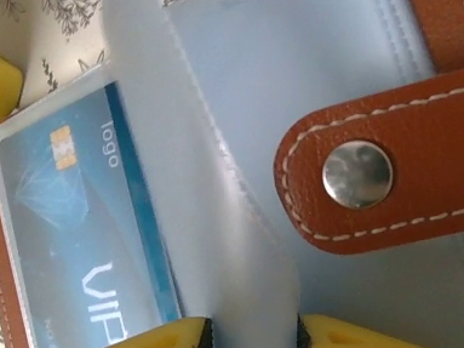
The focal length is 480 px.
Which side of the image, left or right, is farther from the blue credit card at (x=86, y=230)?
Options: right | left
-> right
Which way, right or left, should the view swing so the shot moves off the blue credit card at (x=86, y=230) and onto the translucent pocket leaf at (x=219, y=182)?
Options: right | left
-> right
